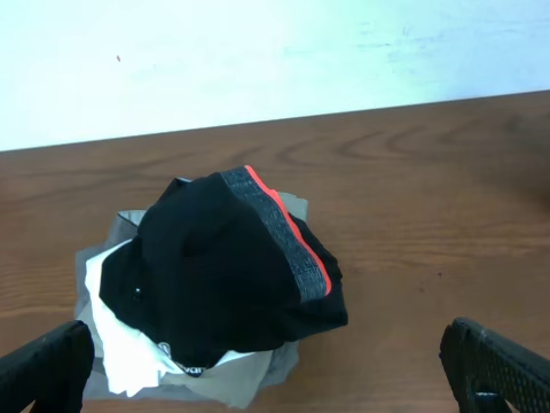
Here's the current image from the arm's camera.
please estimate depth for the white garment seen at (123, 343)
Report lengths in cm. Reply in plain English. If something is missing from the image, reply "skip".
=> That's 39.9 cm.
